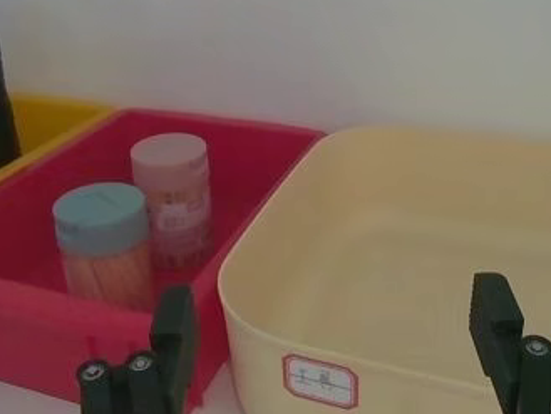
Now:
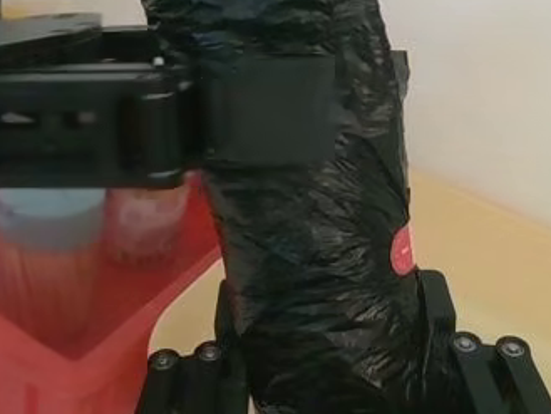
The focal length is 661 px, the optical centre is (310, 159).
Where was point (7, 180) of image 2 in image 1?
moved
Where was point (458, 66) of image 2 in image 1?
[405, 24]
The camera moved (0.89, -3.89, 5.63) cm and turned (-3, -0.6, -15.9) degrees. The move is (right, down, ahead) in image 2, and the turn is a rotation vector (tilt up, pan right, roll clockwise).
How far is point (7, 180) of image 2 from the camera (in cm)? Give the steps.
Match in image 1: it moved, so can't triangulate
Depth by eye: about 10.9 cm
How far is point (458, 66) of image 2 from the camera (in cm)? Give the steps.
Match in image 1: (405, 24)
Lens distortion: small
Without the rotation = (405, 24) rotated by (3, 0.6, 15.9) degrees = (452, 20)
Disparity in y = 20 - 66 = -46 px
Pixels from centre = 20 - 159 = -139 px
Depth = (focal length * move down - pixels from centre * move ahead) / disparity = (661 * (-3.89) - (-139) * 5.63) / (-46) = (-2571.29 - (-782.57)) / (-46) = -1788.72 / (-46) = 38.9 cm
